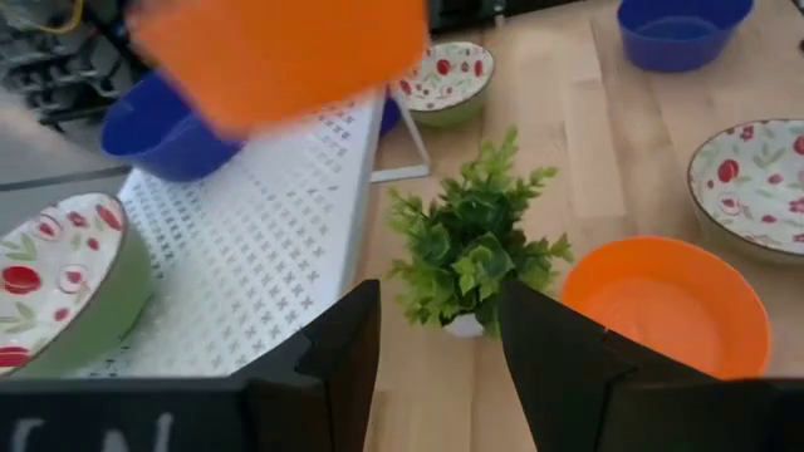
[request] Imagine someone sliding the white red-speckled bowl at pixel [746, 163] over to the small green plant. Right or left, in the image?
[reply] left
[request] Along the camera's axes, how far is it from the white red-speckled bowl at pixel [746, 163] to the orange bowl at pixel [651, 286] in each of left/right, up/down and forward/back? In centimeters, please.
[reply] left: 9.1 cm, down: 10.0 cm, back: 1.6 cm
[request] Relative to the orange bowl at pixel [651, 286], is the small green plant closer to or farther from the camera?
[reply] closer
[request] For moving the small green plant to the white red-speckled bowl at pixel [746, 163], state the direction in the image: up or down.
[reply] up
